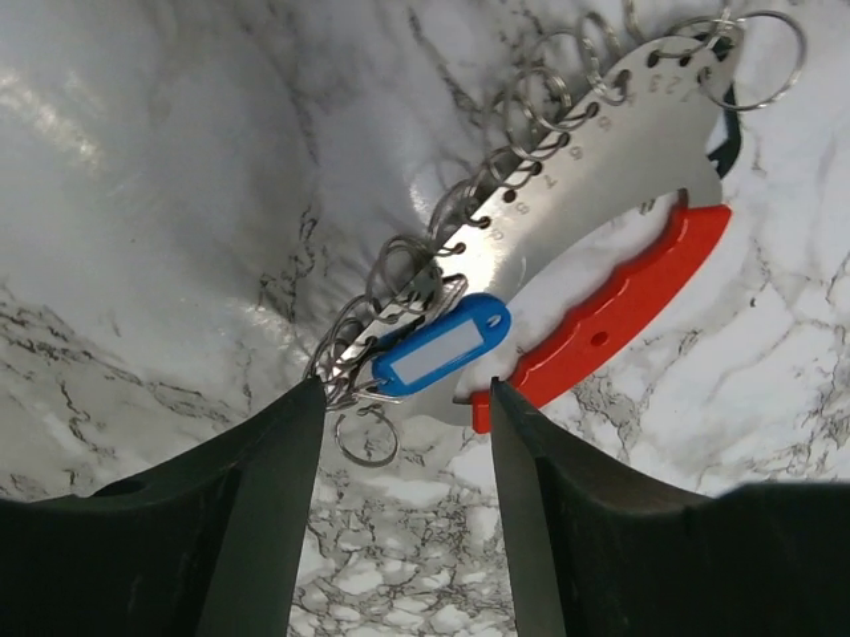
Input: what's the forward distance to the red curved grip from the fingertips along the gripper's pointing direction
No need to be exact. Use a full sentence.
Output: For the fingertips to be even with the red curved grip, the arm must advance 4 cm.
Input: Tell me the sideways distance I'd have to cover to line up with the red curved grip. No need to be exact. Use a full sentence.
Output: The lateral offset of the red curved grip from the gripper fingertips is 7 cm right.
